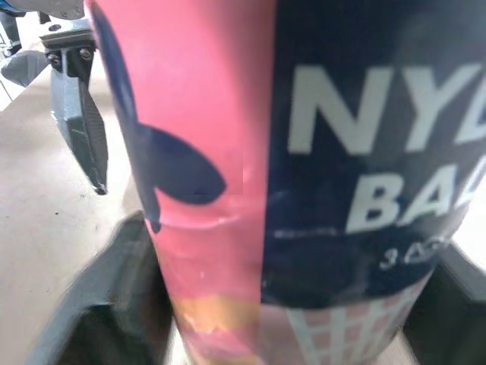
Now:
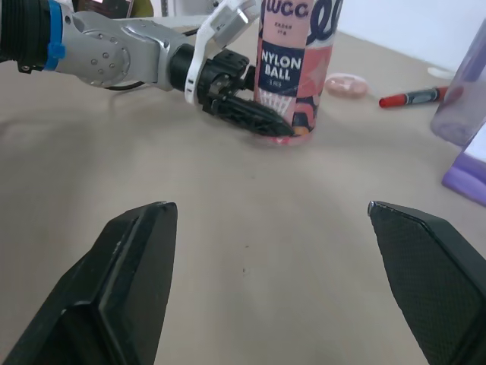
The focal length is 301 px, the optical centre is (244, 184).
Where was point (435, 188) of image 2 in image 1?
out of view
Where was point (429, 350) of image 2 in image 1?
on the gripper
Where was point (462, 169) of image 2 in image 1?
out of view
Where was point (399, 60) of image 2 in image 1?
out of view
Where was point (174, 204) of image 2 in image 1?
on the gripper
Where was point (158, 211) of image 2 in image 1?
on the gripper
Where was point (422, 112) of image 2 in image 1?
out of view
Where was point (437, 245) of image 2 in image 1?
on the gripper
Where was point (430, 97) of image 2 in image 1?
out of view
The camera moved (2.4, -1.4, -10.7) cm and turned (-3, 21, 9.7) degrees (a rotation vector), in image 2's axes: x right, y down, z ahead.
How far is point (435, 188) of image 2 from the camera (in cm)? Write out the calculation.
Match in image 1: out of view, so can't triangulate
Estimated depth ~ 27.6 cm
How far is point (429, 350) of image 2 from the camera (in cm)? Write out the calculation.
Match in image 1: it moves with the camera, so can't triangulate
Estimated depth ~ 7.0 cm
